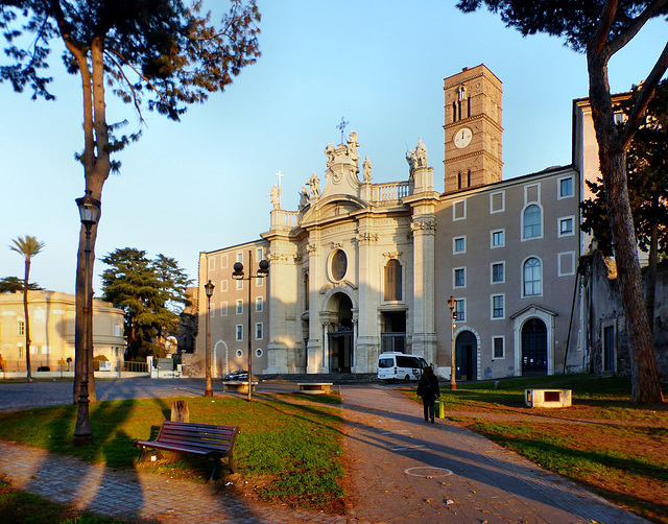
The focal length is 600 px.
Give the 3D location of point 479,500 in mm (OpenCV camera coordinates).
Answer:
(1808, 2962, 7504)

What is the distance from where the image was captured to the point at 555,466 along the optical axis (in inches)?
372

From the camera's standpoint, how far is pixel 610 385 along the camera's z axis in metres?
21.6

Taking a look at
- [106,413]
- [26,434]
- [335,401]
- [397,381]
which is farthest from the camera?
[397,381]

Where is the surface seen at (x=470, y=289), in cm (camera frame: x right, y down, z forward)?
(951, 193, 4219)

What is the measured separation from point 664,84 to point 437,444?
14831mm

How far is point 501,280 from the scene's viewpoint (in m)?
40.5

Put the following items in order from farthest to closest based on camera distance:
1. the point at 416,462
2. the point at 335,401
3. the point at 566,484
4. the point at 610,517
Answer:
the point at 335,401 → the point at 416,462 → the point at 566,484 → the point at 610,517

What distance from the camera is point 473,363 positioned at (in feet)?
137

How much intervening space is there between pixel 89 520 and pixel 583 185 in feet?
114

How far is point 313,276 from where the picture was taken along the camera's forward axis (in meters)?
51.4

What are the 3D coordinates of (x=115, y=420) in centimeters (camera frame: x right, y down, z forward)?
(-537, 389, 1485)

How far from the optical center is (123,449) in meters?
11.0

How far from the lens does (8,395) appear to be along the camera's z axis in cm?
2452

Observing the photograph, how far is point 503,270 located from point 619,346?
16081 millimetres

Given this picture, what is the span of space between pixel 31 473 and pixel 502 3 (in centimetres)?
1871

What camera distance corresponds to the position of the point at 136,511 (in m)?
7.02

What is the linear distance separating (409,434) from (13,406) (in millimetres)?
13169

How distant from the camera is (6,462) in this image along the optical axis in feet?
33.1

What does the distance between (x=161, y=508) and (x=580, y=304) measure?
32.0m

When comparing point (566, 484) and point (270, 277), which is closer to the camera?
point (566, 484)

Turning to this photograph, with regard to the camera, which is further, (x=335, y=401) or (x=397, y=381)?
(x=397, y=381)
